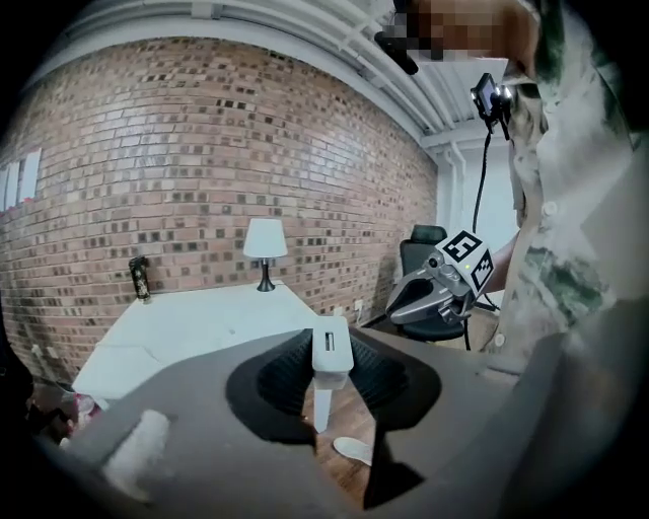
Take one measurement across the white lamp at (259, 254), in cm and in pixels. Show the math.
Real size ≈ 19.1 cm
Opposite edges: (244, 254), (286, 254)
Size in the image = 286 - 244 = 42 px
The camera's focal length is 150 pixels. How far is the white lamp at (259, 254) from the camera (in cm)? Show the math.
Depth = focal length * real size / size in the image = 150 * 19.1 / 42 = 68.2 cm
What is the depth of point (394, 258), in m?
1.634
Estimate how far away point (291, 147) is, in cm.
78.0
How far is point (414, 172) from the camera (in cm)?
162.9
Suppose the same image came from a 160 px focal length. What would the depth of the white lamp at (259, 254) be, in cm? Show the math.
Depth = focal length * real size / size in the image = 160 * 19.1 / 42 = 72.8 cm
